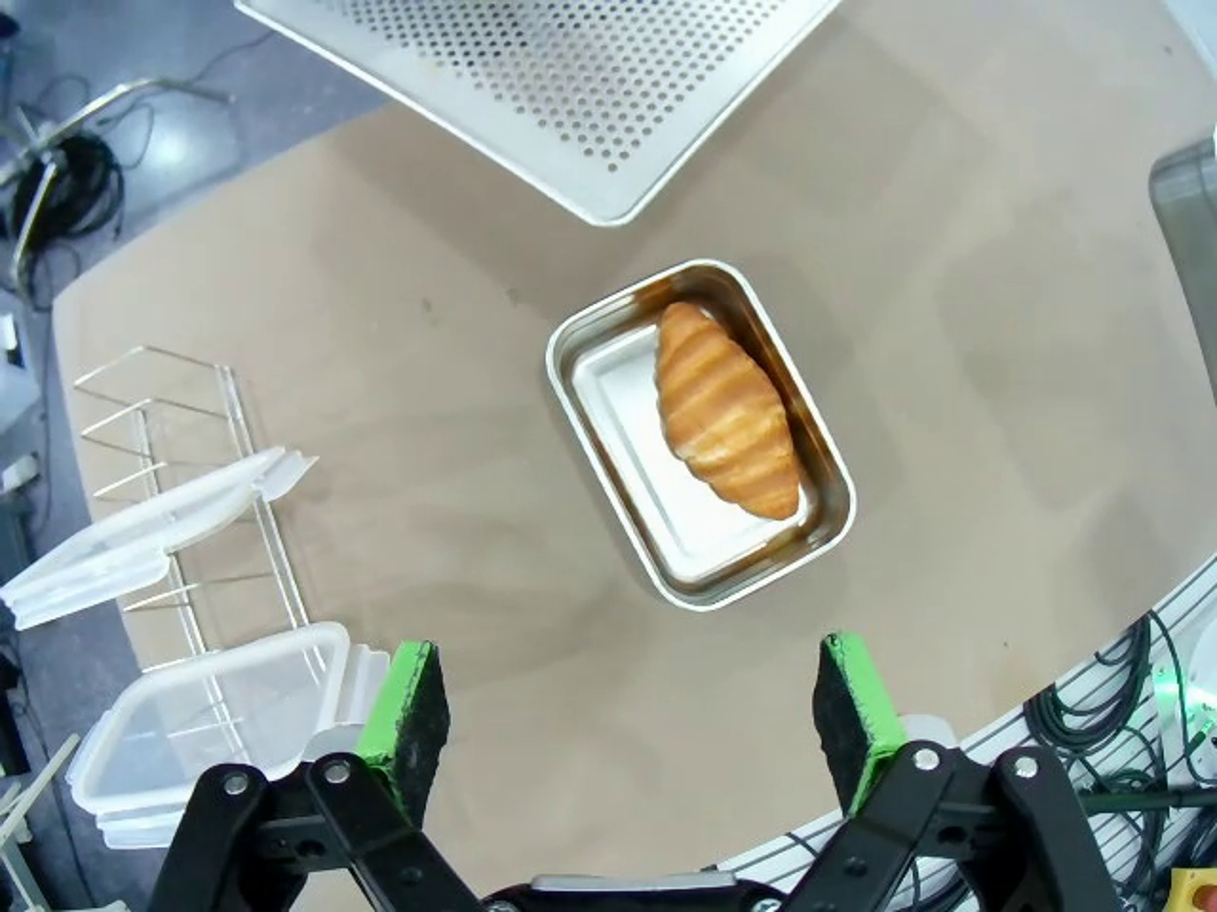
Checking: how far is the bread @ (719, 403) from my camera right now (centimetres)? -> 39.0 cm.
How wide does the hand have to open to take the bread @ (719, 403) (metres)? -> 0.070 m.
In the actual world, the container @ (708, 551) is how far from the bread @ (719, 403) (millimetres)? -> 97 mm.
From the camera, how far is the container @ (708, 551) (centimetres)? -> 42.7 cm.
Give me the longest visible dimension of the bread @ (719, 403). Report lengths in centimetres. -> 12.1 cm.
